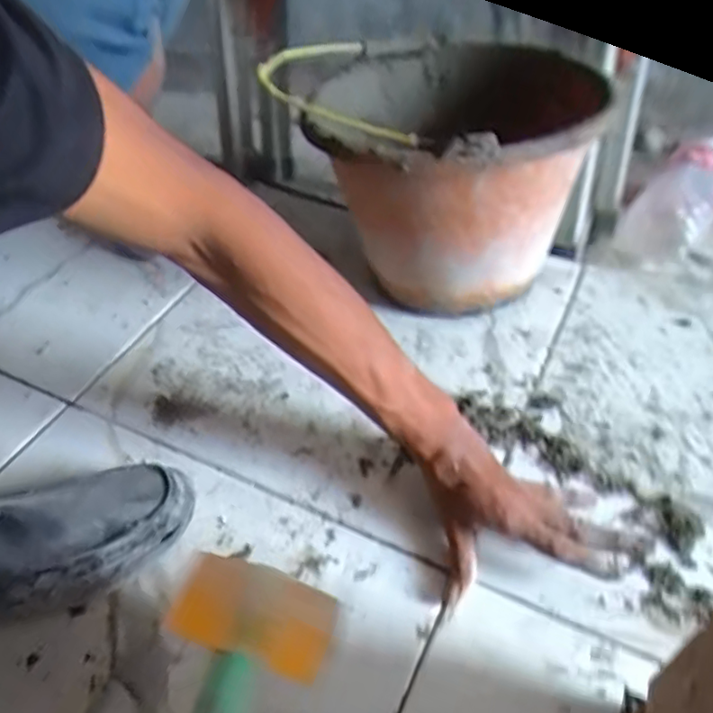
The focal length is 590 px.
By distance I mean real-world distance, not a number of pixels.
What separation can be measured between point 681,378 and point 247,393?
40.4 centimetres

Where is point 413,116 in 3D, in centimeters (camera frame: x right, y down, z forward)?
(5.7, -24.0, 59.4)

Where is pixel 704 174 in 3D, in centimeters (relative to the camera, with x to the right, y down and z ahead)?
(40.3, -21.1, 68.8)

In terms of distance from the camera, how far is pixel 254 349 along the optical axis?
1.997 ft

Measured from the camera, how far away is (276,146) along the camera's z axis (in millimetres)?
882

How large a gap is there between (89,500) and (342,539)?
0.193m

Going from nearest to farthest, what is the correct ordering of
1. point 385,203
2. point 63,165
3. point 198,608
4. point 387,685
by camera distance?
point 63,165 < point 198,608 < point 387,685 < point 385,203

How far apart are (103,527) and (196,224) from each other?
237mm

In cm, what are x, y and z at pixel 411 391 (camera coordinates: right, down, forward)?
(4.0, 2.5, 43.3)

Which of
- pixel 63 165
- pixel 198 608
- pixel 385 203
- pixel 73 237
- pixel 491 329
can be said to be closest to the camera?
pixel 63 165

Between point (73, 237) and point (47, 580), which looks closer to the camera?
point (47, 580)

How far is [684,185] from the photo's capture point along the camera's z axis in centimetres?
69.7

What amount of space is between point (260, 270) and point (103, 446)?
0.293 meters

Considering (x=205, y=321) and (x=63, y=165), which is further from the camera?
(x=205, y=321)

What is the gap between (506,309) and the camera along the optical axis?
61.4 cm

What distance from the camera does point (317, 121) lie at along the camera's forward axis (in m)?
0.505

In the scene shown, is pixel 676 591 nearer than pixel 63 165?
No

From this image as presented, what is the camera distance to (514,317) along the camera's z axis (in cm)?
61.2

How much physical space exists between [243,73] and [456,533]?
68.8cm

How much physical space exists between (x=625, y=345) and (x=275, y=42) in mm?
568

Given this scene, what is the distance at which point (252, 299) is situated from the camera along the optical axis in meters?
0.368

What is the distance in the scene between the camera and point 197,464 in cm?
52.6

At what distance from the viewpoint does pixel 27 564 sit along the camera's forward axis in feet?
1.308
